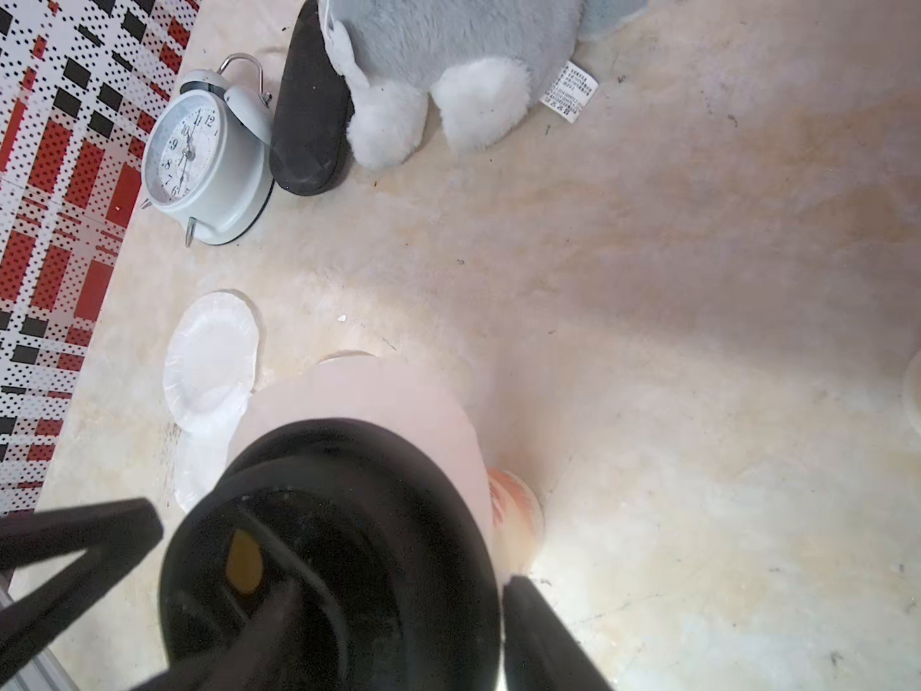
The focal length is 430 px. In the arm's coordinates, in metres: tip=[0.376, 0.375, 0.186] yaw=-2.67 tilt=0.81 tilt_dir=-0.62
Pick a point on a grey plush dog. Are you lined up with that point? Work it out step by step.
Grey plush dog: at (481, 54)
Spot straight below the gripper: (401, 617)
Error right in the picture ~ 0.000 m
Error up in the picture ~ 0.250 m
Picture right, in the arm's axes = (cos(yaw), sin(yaw)) = (cos(-2.67), sin(-2.67)) = (-0.891, -0.454)
Picture up, in the arm's axes = (-sin(yaw), cos(yaw)) = (0.454, -0.891)
Move = error right * picture right + error up * picture up = 0.000 * (-0.891, -0.454) + 0.250 * (0.454, -0.891) = (0.114, -0.223) m
Target = tip + move = (0.376, 0.375) + (0.114, -0.223) = (0.490, 0.152) m
Distance to move = sqrt(0.114**2 + (-0.223)**2) = 0.250 m
Lined up (within 0.02 m)? 0.250 >= 0.02, so no
